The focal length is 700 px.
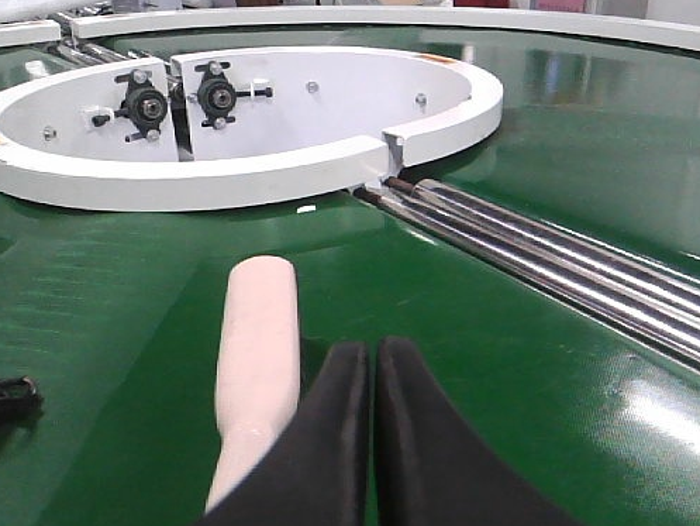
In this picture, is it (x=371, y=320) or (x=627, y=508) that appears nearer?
(x=627, y=508)

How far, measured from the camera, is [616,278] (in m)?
0.497

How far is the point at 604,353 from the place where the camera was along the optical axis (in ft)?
1.363

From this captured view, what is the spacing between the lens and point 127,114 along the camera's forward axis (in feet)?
3.313

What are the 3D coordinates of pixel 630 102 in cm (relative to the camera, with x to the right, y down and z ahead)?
(37.6, -21.6, 92.1)

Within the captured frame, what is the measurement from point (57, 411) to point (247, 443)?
0.170 meters

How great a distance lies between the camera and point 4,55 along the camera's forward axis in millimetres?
1301

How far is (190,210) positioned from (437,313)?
0.850 feet

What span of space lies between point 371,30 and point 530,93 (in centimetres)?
64.5

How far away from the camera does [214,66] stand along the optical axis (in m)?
1.080

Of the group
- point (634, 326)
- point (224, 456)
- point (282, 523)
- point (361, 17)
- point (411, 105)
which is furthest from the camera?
point (361, 17)

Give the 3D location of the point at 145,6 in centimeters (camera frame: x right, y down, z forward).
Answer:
(-56.2, -70.8, 190.9)

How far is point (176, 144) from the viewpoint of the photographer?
1.092 metres

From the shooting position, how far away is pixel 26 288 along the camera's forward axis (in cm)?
50.9

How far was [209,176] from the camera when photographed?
0.598m

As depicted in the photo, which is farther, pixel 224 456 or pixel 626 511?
pixel 626 511

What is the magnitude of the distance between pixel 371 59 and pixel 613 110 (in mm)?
380

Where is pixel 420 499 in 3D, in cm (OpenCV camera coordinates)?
(0.7, 2.4, 7.4)

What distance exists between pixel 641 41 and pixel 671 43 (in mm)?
62

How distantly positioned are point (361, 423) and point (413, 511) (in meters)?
0.024

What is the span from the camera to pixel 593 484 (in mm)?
328

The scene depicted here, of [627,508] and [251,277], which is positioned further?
[251,277]

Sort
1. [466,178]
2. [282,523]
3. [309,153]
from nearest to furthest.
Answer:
[282,523] < [309,153] < [466,178]
